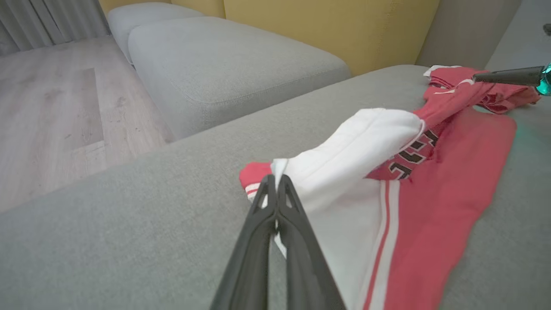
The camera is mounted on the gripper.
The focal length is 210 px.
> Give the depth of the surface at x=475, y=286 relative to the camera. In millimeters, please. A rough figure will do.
160
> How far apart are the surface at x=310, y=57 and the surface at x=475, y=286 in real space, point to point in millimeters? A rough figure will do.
653
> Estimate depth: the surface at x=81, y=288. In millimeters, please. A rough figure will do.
158
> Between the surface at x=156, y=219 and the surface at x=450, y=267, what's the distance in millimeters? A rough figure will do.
260
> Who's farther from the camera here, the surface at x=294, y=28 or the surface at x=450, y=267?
surface at x=294, y=28
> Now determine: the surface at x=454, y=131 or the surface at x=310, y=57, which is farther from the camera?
surface at x=310, y=57
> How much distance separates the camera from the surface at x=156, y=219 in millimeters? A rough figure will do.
203
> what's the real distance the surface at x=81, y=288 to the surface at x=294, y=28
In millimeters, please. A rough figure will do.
1018
